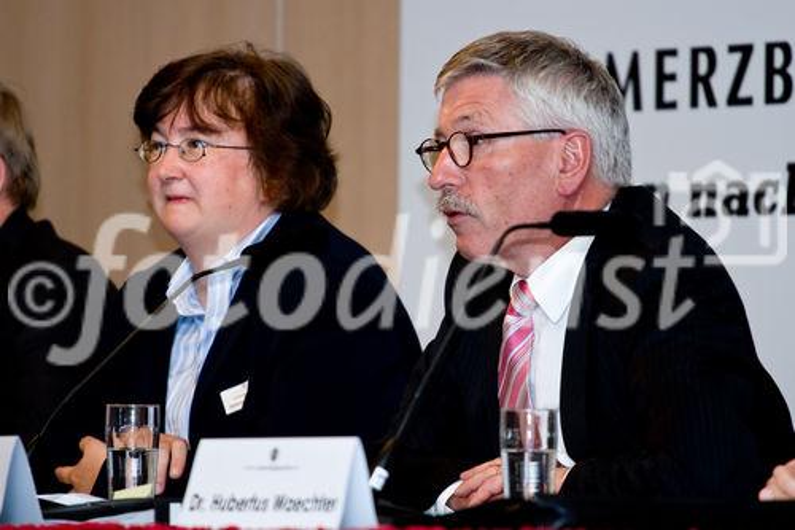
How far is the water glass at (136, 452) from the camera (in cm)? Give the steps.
Endpoints: (132, 404), (132, 499)
Real size ≈ 15.9 cm
Apparent size = 499 - 404 = 95 px
Focal length ≈ 2910 px
Distance = focal length × real size / apparent size = 2910 × 15.9 / 95 = 487.0 cm
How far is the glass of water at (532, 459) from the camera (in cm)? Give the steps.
Endpoints: (528, 408), (528, 499)
Real size ≈ 12.7 cm
Apparent size = 499 - 408 = 91 px
Distance = focal length × real size / apparent size = 2910 × 12.7 / 91 = 406.1 cm
